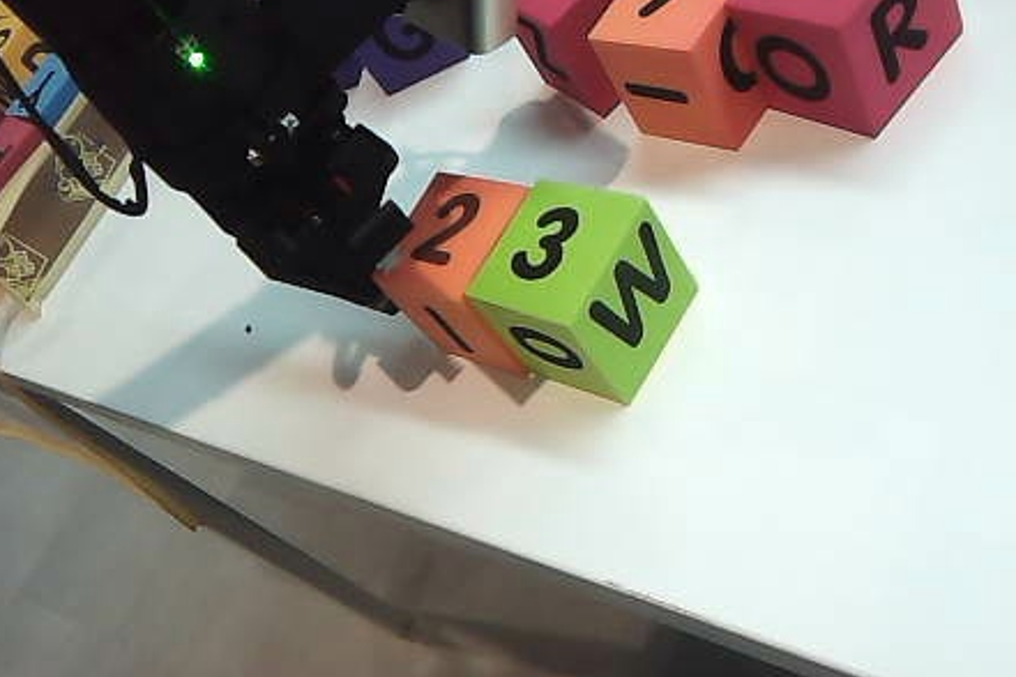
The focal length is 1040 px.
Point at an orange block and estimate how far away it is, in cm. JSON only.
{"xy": [664, 40], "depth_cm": 36.8}
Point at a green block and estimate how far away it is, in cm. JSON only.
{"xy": [586, 286], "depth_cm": 33.1}
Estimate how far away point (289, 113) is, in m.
0.326
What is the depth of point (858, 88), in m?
0.349
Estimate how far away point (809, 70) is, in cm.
35.9
